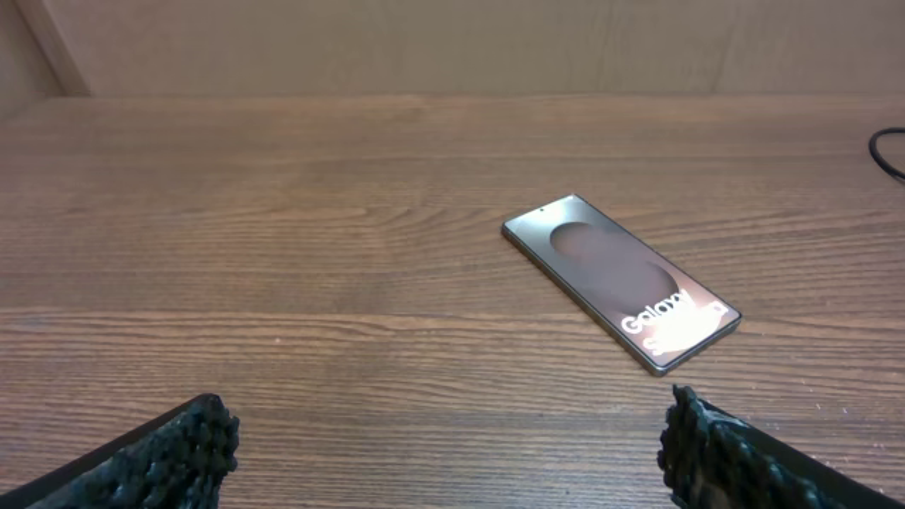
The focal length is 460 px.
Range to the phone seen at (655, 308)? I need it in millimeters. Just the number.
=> 299
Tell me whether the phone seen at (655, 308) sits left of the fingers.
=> no
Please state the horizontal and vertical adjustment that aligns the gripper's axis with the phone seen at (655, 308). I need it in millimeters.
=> right: 132 and down: 91
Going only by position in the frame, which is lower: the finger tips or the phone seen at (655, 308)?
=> the finger tips
